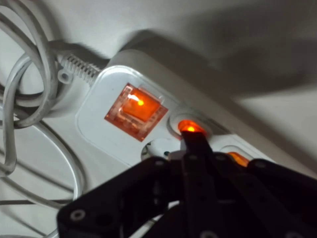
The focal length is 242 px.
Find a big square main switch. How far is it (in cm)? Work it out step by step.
Position in the image: (140, 105)
Edge pixels: (116, 99), (155, 125)
Apparent size = sqrt((155 - 116)**2 + (125 - 99)**2) = 47 px
Physical size ~ 3.2 cm
Depth = focal length * physical size / apparent size = 242 * 3.2 / 47 = 16.5 cm
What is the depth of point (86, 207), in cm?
8.9
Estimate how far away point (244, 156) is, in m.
0.167
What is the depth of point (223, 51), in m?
0.175
